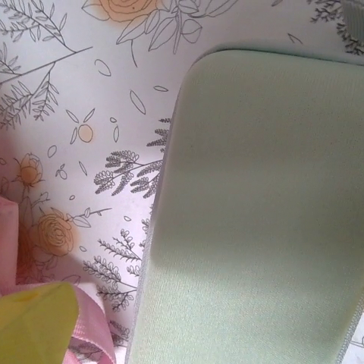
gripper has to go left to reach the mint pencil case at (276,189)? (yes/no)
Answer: no
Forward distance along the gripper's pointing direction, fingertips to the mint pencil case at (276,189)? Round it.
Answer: Approximately 0.01 m.
